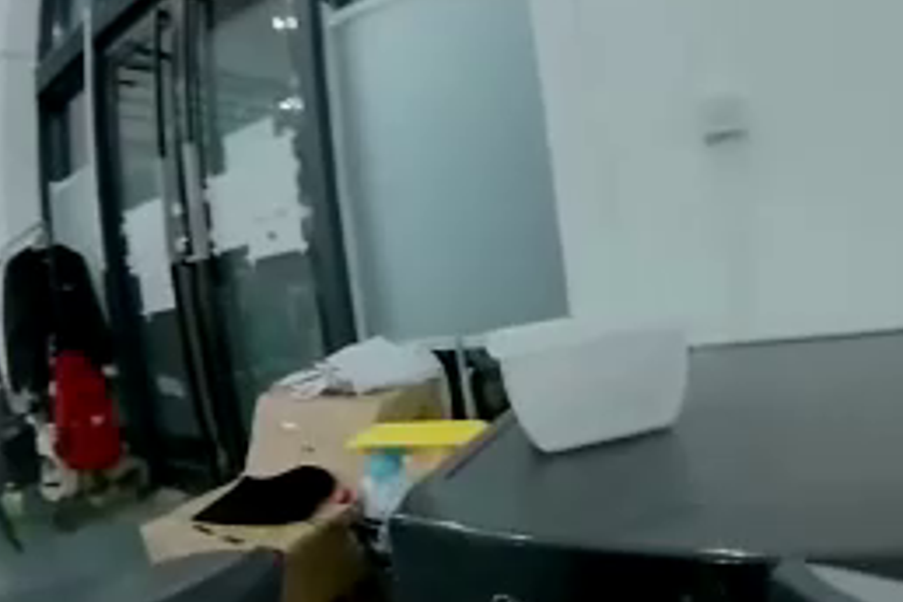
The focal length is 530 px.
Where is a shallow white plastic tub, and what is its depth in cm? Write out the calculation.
Position in the image: (600, 383)
Edge pixels: (507, 396), (686, 360)
Size in the image = √((686 − 507)² + (396 − 360)²) = 183 px
Actual size ≈ 14.9 cm
Depth = focal length × actual size ÷ size in the image = 530 × 14.9 ÷ 183 = 43.2 cm
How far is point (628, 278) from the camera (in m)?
1.16
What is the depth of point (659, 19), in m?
1.05
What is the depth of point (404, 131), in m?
1.74
